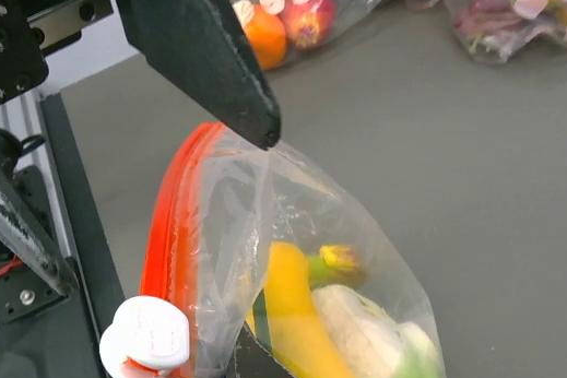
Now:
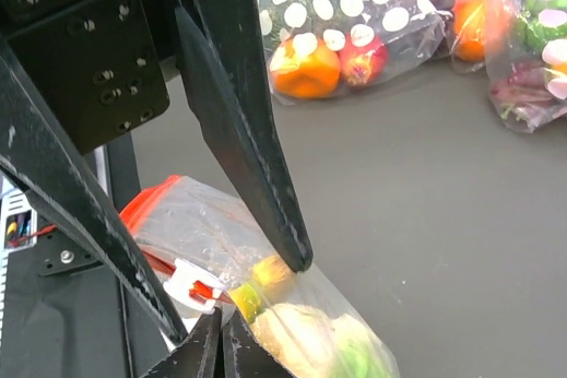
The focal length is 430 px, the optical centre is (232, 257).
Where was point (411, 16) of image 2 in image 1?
out of view
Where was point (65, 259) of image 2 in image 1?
[25, 300]
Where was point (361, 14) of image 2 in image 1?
out of view
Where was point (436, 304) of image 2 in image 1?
[432, 275]
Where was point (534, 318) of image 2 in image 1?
[542, 271]
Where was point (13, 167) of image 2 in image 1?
moved
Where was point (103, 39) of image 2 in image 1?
moved
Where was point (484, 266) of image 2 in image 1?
[477, 221]
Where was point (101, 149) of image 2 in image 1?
[47, 170]
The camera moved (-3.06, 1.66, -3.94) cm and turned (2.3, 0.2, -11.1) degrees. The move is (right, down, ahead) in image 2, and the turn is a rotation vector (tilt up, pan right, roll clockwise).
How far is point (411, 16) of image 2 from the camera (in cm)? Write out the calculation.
Match in image 1: out of view, so can't triangulate
Depth ≈ 50.0 cm
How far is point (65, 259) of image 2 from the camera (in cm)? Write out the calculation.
Match in image 1: (25, 300)
Lens distortion: small
Corrected for the turn = (25, 300) rotated by (-2.3, -0.2, 11.1) degrees = (16, 276)
Disparity in x = 16 - 65 = -49 px
Pixels from centre = 16 - 232 = -216 px
Depth = (focal length * move right - pixels from centre * move ahead) / disparity = (430 * (-3.06) - (-216) * (-3.94)) / (-49) = (-1315.8 - 851.04) / (-49) = -2166.84 / (-49) = 44.2 cm
